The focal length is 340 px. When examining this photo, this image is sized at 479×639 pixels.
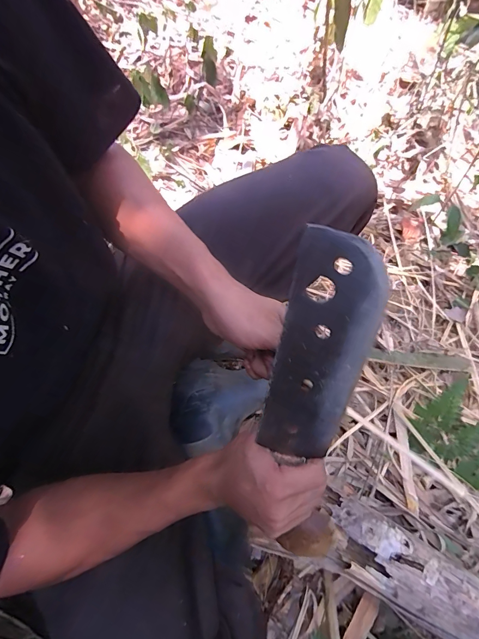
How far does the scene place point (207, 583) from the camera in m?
0.361

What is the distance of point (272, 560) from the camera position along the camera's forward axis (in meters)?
0.519

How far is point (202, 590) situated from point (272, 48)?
5.246 ft

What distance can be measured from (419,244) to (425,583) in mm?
784

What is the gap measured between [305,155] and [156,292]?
26.5 centimetres

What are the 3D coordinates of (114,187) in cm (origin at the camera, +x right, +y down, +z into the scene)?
(-13.3, -14.1, 37.3)

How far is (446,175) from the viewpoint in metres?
1.093

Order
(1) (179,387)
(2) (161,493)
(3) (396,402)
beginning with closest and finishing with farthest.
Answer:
(2) (161,493), (1) (179,387), (3) (396,402)

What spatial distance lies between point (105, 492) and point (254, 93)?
1.214 m

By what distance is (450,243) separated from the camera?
38.45 inches

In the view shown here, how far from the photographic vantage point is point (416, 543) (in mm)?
503

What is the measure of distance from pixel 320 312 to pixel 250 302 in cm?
7.3

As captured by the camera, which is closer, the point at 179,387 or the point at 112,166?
the point at 112,166

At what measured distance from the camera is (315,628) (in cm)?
45.2

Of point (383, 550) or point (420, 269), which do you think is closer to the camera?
point (383, 550)

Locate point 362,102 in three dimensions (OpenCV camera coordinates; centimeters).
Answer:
(42.0, -73.8, 118.2)

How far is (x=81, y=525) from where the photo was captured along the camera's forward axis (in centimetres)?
32.5

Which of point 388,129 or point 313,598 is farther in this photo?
point 388,129

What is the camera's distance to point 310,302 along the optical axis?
0.249 m

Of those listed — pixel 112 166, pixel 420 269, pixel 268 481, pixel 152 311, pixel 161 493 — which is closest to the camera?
pixel 268 481

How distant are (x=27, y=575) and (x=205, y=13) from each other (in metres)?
1.653

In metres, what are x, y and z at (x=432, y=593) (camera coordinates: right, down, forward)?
(0.268, 0.380, 0.461)

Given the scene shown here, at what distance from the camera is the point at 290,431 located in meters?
0.314
